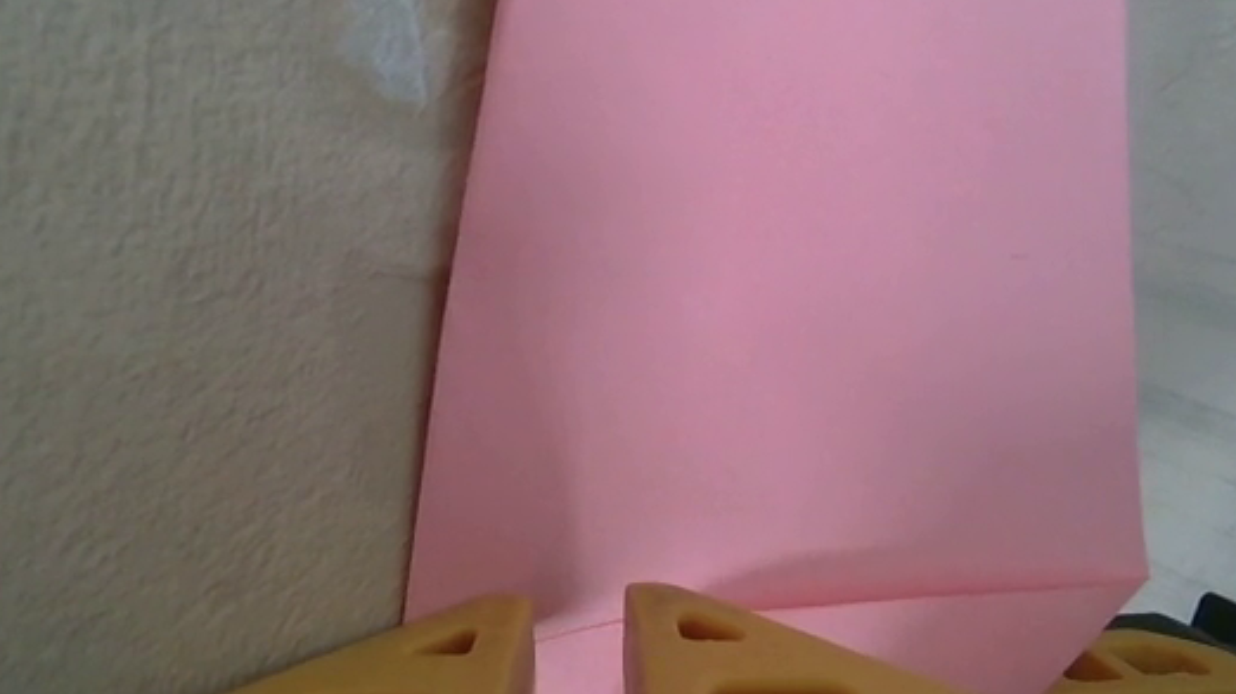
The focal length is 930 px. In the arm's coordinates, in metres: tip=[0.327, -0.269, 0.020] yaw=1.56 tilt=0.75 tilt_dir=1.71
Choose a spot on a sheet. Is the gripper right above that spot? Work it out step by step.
Sheet: at (808, 204)
Going straight down, the gripper lands at: (548, 611)
Offset right in the image ≈ 0.039 m
Offset up in the image ≈ 0.036 m
Image right, in the arm's axes = (cos(yaw), sin(yaw)) = (cos(1.56), sin(1.56)) = (0.011, 1.000)
Image up, in the arm's axes = (-sin(yaw), cos(yaw)) = (-1.000, 0.011)
Move = offset right × image right + offset up × image up = 0.039 × (0.011, 1.000) + 0.036 × (-1.000, 0.011) = (-0.036, 0.039) m
New position = tip + move = (0.327, -0.269) + (-0.036, 0.039) = (0.291, -0.230) m
Length of the move = √((-0.036)² + 0.039²) = 0.053 m
Lined up (within 0.02 m)? 0.053 ≥ 0.02, so no
